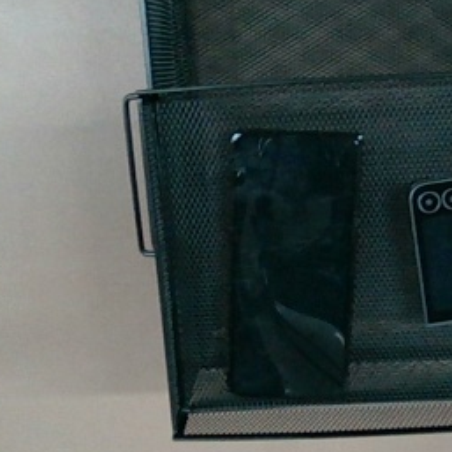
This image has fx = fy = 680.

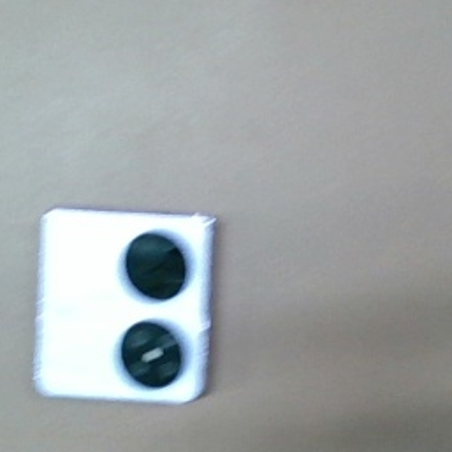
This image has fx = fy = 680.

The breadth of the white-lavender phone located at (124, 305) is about 7.9 centimetres.
